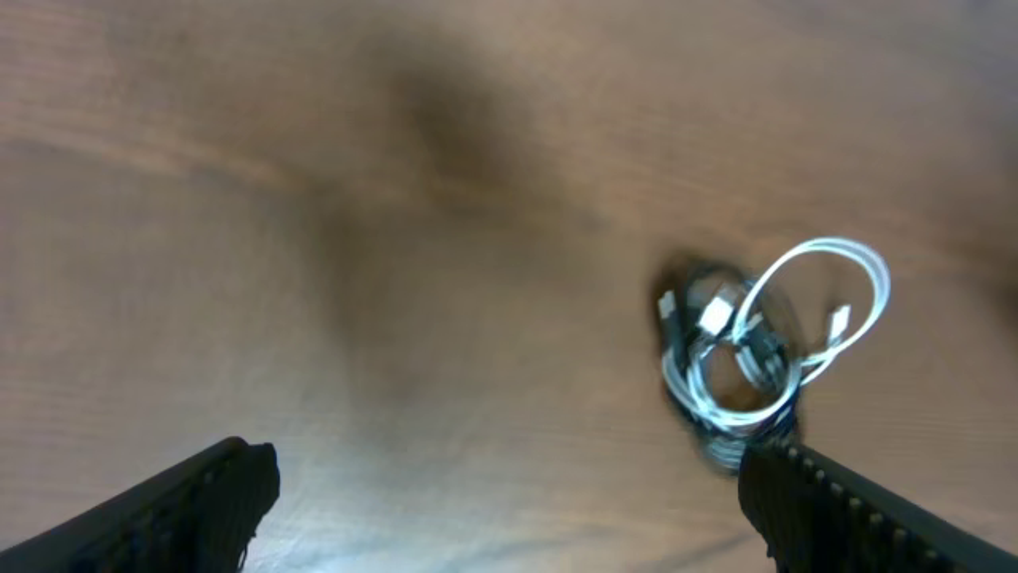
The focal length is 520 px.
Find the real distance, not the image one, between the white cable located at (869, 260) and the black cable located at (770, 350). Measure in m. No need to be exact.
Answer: 0.14
